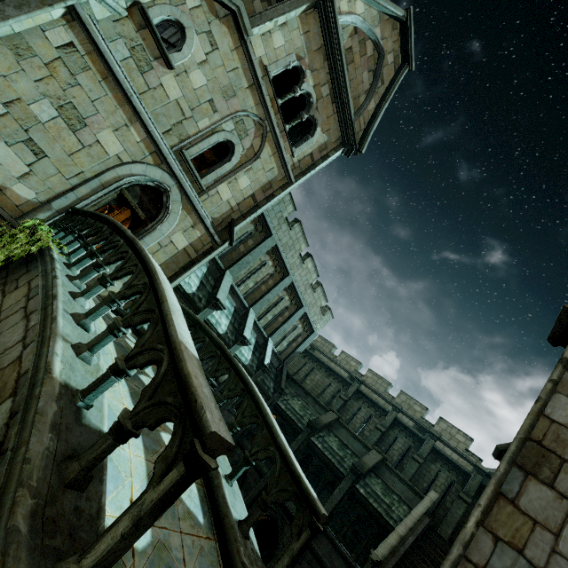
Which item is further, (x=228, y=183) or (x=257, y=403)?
(x=228, y=183)

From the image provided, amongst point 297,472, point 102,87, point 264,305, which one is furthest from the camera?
point 264,305

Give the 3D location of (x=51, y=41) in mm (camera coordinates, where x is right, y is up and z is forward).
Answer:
(-5634, 5893, 6895)

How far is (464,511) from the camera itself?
16125 mm

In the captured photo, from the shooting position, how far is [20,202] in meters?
7.57

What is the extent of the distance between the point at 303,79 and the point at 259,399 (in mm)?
12385

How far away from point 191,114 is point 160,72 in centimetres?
135

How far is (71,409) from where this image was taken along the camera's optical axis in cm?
250

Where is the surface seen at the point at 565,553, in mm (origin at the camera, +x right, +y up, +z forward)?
(2779, -2656, 2801)

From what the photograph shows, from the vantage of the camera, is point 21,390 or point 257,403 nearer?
point 21,390

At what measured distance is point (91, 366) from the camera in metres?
3.19

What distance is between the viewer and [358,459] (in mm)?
17156

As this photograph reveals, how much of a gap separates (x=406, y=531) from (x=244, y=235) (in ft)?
50.4

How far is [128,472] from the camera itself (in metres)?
3.13

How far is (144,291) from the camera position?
12.1ft

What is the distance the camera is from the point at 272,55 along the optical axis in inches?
414

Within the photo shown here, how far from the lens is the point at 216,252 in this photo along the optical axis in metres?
11.9

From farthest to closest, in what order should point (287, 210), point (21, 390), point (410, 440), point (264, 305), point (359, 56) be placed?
point (410, 440) → point (264, 305) → point (287, 210) → point (359, 56) → point (21, 390)

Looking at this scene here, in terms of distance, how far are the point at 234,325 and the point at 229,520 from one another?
12.6 m

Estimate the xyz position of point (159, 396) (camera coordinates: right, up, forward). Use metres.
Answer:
(-1.05, -0.94, 2.38)

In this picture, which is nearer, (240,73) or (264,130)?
(240,73)

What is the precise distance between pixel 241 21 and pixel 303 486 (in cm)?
1272

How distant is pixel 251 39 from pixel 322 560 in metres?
22.2
